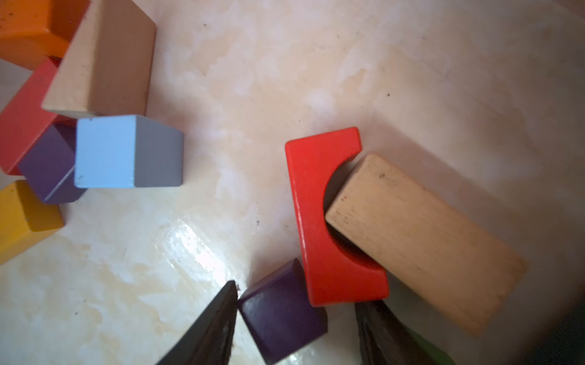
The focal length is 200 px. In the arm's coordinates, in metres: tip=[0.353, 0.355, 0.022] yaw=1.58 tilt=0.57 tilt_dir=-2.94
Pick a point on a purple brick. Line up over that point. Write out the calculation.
Purple brick: at (285, 323)
Where the gripper would land: (295, 292)
Offset right in the picture ≈ -0.002 m
Offset up in the picture ≈ -0.006 m
Picture right, in the arm's axes = (cos(yaw), sin(yaw)) = (cos(1.58), sin(1.58)) = (-0.009, 1.000)
Picture up, in the arm's axes = (-sin(yaw), cos(yaw)) = (-1.000, -0.009)
Move = offset right * picture right + offset up * picture up = -0.002 * (-0.009, 1.000) + (-0.006) * (-1.000, -0.009) = (0.006, -0.002) m
New position = tip + move = (0.353, 0.355) + (0.006, -0.002) = (0.359, 0.353) m
Distance to move = sqrt(0.006^2 + (-0.002)^2) = 0.006 m
Lined up before the move (within 0.02 m)? 0.006 < 0.02, so yes
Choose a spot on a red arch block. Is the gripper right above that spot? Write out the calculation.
Red arch block: at (346, 276)
Where the gripper would land: (295, 292)
Offset right in the picture ≈ 0.021 m
Offset up in the picture ≈ 0.015 m
Picture right, in the arm's axes = (cos(yaw), sin(yaw)) = (cos(1.58), sin(1.58)) = (-0.009, 1.000)
Picture up, in the arm's axes = (-sin(yaw), cos(yaw)) = (-1.000, -0.009)
Move = offset right * picture right + offset up * picture up = 0.021 * (-0.009, 1.000) + 0.015 * (-1.000, -0.009) = (-0.015, 0.021) m
New position = tip + move = (0.353, 0.355) + (-0.015, 0.021) = (0.338, 0.376) m
Distance to move = sqrt((-0.015)^2 + 0.021^2) = 0.026 m
Lined up (within 0.02 m)? 0.026 >= 0.02, so no
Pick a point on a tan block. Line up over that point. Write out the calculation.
Tan block: at (102, 79)
Where the gripper would land: (295, 292)
Offset right in the picture ≈ -0.090 m
Offset up in the picture ≈ 0.092 m
Picture right, in the arm's axes = (cos(yaw), sin(yaw)) = (cos(1.58), sin(1.58)) = (-0.009, 1.000)
Picture up, in the arm's axes = (-sin(yaw), cos(yaw)) = (-1.000, -0.009)
Move = offset right * picture right + offset up * picture up = -0.090 * (-0.009, 1.000) + 0.092 * (-1.000, -0.009) = (-0.091, -0.091) m
New position = tip + move = (0.353, 0.355) + (-0.091, -0.091) = (0.262, 0.264) m
Distance to move = sqrt((-0.091)^2 + (-0.091)^2) = 0.129 m
Lined up before the move (within 0.02 m)? 0.129 >= 0.02, so no
